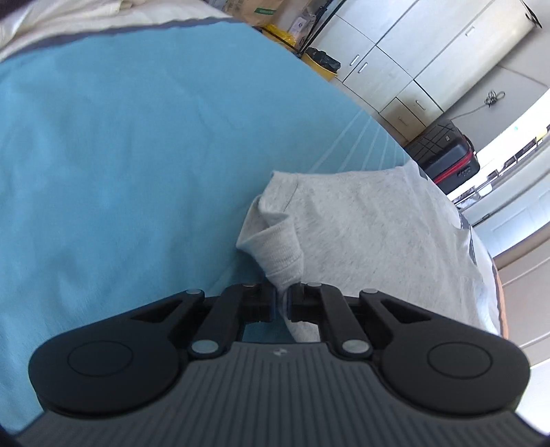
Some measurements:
- Point to the grey shirt, then give the depth in m. It may not be in the frame, in which case answer "can't see it".
- (371, 234), 0.223 m
- How far does the point at (411, 125) lie from the point of view of this shot?
- 1.624 m
- In this photo, does the blue sheet at (120, 154) lie less than 0.07 m from the point the shot was taken from? (yes/no)
It may not be in the frame, in which case answer "can't see it".
- no
